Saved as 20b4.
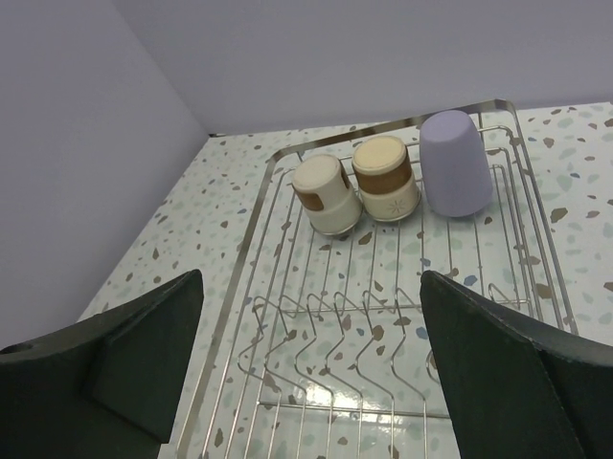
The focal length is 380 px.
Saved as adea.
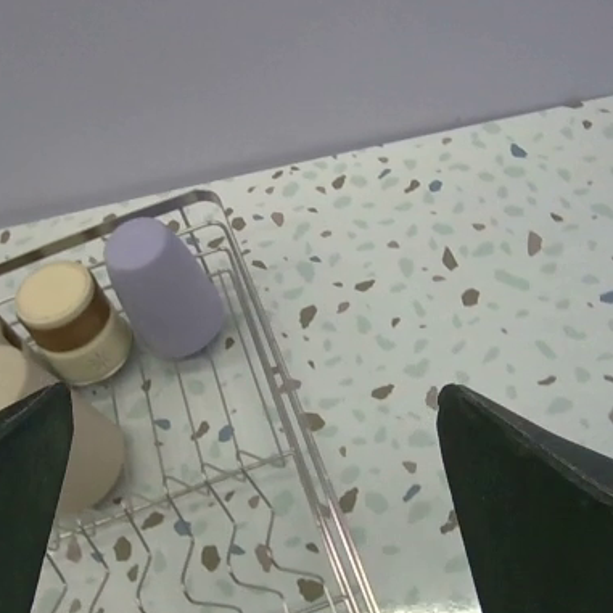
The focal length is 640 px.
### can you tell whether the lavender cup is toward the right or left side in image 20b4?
right

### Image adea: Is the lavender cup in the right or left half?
left

